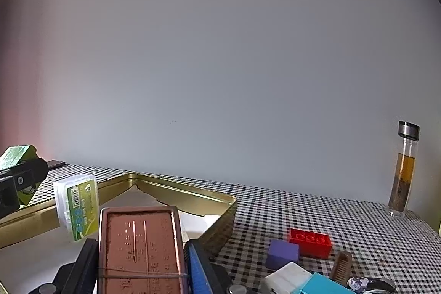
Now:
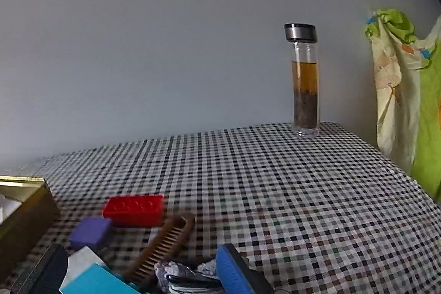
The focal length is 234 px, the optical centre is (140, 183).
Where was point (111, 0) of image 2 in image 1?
[281, 56]
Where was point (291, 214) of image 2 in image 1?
[398, 267]
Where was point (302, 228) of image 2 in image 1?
[405, 276]
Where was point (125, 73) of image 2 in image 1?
[279, 125]
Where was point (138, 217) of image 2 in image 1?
[316, 247]
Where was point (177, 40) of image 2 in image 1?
[325, 112]
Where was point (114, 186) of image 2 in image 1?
[273, 221]
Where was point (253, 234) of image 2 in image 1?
[381, 274]
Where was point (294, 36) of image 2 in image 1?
[405, 132]
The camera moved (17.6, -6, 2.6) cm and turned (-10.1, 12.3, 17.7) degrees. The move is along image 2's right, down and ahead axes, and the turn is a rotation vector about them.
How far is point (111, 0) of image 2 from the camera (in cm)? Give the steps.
Same point in image 1: (281, 56)
Lens distortion: too large to triangulate
Depth ≈ 35.0 cm
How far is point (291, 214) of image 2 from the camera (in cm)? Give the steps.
Same point in image 1: (398, 267)
Lens distortion: too large to triangulate
Depth ≈ 21.1 cm
